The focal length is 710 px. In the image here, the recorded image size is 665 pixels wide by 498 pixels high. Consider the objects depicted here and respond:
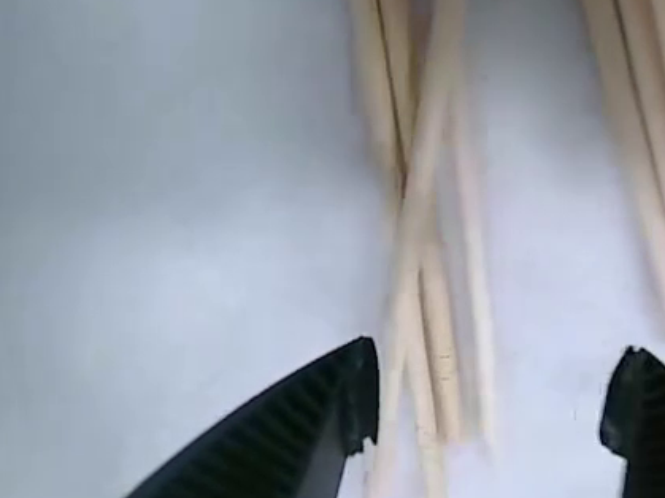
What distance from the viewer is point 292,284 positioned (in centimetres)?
16.1

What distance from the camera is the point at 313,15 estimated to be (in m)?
0.142

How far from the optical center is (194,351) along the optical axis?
167 mm

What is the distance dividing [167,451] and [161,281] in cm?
4.4

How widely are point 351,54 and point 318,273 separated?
48 millimetres

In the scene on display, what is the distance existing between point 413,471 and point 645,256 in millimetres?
77

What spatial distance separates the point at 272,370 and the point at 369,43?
0.077 metres

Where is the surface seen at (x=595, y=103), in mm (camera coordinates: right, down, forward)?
(55, -30, 145)

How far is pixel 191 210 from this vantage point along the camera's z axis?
0.511 ft

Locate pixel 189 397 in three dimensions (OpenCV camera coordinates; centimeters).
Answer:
(-3.3, 3.4, 17.1)

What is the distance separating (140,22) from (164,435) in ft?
0.306

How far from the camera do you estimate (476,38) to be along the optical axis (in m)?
0.141

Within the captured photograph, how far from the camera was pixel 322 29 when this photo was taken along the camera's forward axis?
0.142m

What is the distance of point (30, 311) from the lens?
16.4 cm

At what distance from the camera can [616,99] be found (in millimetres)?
141

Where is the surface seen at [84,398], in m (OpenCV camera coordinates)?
(-0.056, 0.034, 0.171)

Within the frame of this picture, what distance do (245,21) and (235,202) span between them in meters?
0.037

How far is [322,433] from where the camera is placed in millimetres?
110
